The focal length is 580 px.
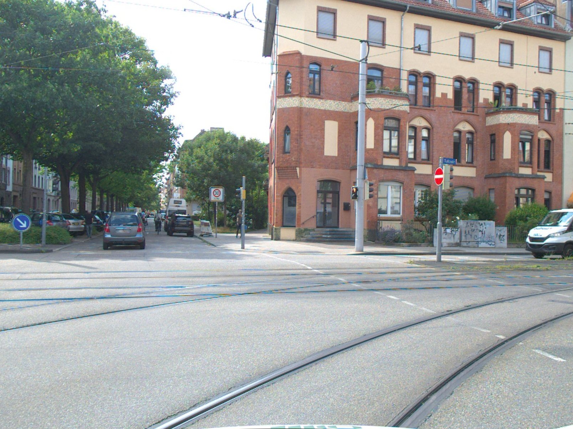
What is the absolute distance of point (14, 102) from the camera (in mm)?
24743

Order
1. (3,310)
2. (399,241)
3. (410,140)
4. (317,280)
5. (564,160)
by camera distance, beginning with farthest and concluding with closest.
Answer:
(564,160) > (410,140) > (399,241) > (317,280) > (3,310)

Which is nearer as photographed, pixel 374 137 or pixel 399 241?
pixel 399 241

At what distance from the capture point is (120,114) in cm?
3177

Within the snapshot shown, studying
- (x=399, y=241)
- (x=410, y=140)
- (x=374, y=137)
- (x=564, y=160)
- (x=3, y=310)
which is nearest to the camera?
(x=3, y=310)

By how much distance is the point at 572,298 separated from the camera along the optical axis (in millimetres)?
11626

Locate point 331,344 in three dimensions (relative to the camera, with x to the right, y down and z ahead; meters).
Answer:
(0.53, 1.47, 6.85)

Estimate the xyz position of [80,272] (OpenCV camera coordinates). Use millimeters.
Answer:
(-5273, 1426, 14811)

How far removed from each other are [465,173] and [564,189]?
9.05 metres

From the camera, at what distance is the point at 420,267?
17925 mm

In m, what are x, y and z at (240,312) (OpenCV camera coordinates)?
(-0.71, 1.44, 8.94)

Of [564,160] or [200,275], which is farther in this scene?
[564,160]

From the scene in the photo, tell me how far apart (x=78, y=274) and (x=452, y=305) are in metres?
8.87

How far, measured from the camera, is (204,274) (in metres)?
14.9

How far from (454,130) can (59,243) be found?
2578 cm

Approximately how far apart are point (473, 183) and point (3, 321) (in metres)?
35.9

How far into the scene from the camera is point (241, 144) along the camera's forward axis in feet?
180

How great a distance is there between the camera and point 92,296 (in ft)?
33.9

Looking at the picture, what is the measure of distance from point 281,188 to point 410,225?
857cm

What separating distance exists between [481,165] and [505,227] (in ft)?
27.5

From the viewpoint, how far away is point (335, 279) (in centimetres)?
1407

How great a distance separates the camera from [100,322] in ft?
26.2

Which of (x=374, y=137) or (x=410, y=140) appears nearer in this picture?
(x=374, y=137)
